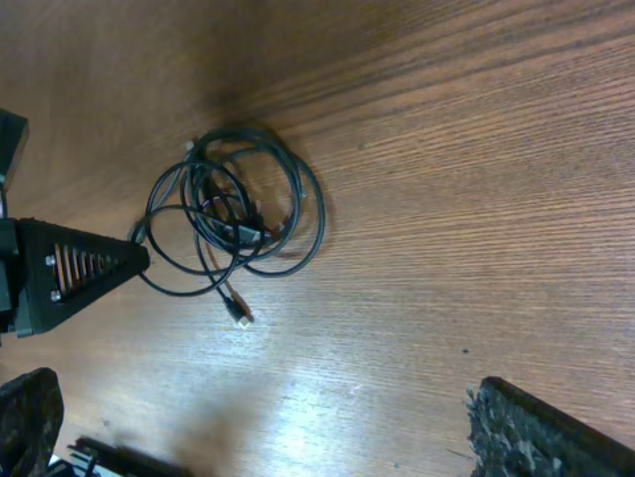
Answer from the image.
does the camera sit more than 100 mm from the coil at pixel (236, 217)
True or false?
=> True
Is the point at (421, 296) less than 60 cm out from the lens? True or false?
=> True
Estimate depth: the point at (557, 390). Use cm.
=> 23.5
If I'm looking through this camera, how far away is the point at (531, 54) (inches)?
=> 7.9
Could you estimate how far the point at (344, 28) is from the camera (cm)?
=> 24.1
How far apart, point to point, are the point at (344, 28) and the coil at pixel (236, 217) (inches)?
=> 5.7
